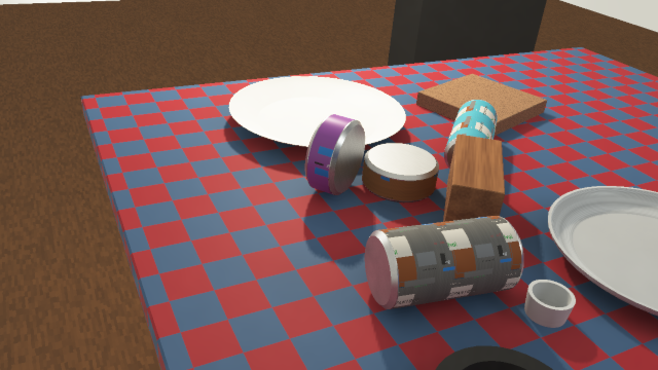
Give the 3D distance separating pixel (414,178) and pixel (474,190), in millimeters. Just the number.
84
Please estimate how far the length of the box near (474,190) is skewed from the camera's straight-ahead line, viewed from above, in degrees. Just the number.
11
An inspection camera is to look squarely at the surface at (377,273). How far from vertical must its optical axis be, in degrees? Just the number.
90
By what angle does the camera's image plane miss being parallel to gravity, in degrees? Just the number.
30
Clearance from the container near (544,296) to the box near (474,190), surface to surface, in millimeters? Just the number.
78
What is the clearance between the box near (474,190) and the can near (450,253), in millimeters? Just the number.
28
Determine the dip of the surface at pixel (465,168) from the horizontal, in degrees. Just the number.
0
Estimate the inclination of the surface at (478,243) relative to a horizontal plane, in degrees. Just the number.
31
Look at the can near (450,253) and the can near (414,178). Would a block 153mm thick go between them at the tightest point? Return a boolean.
false
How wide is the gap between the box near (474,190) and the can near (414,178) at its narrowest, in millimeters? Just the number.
13
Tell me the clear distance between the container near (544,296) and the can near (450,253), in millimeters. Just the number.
9
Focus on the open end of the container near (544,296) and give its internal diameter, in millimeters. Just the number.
32
